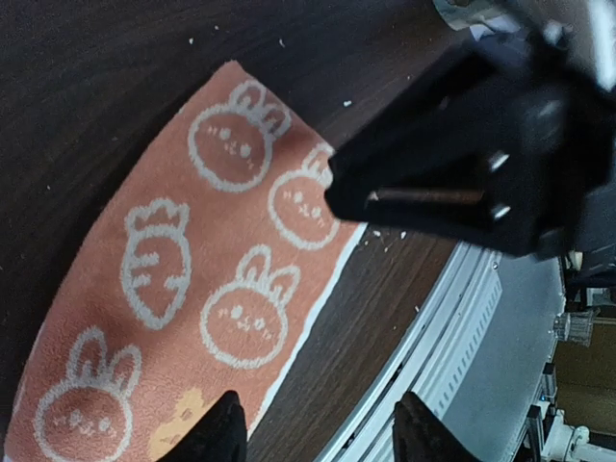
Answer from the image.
<question>At what distance from the camera does the surface at (x=385, y=133) appear? (Unit: inches) Answer in JSON.</question>
<answer>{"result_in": 4.6}</answer>
<question>Quick one: the surface at (x=500, y=319) nearer the lens than the surface at (x=192, y=27)? Answer in JSON.</question>
<answer>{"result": false}</answer>
<question>What depth would a depth sensor at the camera report for the surface at (x=338, y=62)? (Unit: inches) Answer in JSON.</question>
<answer>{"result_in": 9.1}</answer>
<question>i need the depth for the surface at (x=445, y=430)
(Unit: inches) Answer in JSON.</question>
<answer>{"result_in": 2.7}</answer>
